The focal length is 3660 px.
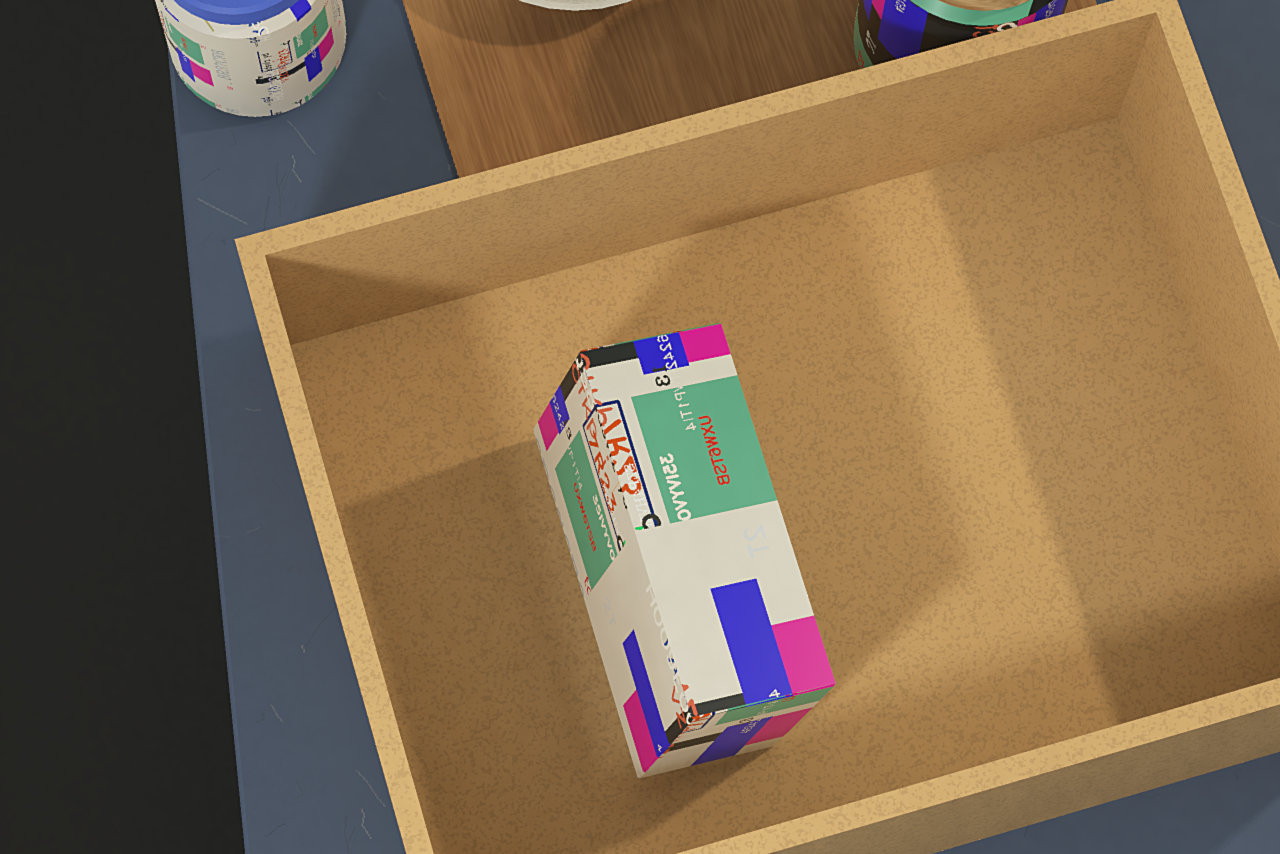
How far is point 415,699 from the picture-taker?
5.058ft

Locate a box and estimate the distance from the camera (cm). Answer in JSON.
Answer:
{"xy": [681, 550], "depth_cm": 146.0}

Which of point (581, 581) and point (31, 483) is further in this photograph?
point (31, 483)

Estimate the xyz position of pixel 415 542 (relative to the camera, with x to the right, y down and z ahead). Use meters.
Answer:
(-0.096, 0.049, 1.562)

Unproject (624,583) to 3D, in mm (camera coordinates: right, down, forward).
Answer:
(-6, 63, 1484)

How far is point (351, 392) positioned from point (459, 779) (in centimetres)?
17.7

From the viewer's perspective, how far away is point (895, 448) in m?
1.576

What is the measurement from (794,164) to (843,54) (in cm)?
9.5

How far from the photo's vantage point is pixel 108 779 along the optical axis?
7.294 feet

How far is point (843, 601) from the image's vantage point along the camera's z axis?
155.6 cm

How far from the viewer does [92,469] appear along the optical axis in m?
2.280

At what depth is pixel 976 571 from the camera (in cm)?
156.1

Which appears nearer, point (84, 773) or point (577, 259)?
point (577, 259)

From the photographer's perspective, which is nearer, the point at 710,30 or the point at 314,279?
the point at 314,279

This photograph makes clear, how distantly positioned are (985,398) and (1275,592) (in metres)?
0.149

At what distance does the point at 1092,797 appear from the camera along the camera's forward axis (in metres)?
1.511

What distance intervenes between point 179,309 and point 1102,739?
102.6 centimetres

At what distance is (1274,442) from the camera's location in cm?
151.4
